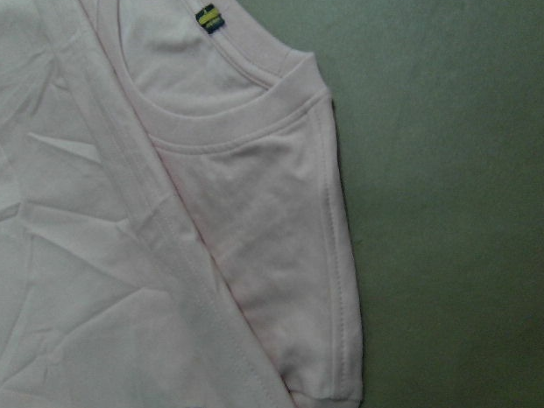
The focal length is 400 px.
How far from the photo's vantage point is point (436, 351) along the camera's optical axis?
15.9 centimetres

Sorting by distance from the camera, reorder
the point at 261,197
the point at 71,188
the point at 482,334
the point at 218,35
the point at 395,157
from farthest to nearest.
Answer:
the point at 71,188 → the point at 218,35 → the point at 261,197 → the point at 395,157 → the point at 482,334

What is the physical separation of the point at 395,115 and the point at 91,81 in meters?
0.177

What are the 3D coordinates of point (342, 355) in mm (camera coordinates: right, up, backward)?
(29, -64, -170)

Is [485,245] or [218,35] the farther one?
[218,35]

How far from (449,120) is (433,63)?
2.7 cm

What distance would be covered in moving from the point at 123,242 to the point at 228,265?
0.213 ft

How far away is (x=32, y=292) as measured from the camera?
0.241 m

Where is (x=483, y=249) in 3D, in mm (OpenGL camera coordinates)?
(82, -18, -157)

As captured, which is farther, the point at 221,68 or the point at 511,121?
the point at 221,68

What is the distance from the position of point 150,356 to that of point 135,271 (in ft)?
0.144

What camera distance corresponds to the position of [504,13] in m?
0.166

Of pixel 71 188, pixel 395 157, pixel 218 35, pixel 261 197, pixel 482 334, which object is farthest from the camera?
pixel 71 188

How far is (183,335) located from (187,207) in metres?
0.064

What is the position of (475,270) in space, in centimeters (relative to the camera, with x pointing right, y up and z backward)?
(7.9, -2.6, -15.7)

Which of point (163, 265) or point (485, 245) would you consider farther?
point (163, 265)

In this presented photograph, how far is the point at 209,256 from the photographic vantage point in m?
0.198

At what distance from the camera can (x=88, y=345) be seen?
0.219 meters

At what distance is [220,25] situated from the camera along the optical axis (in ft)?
0.712

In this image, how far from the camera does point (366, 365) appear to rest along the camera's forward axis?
168mm

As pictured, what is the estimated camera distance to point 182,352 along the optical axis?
199 mm

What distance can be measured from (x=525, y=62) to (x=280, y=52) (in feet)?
0.350

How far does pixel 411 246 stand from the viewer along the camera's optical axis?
167mm
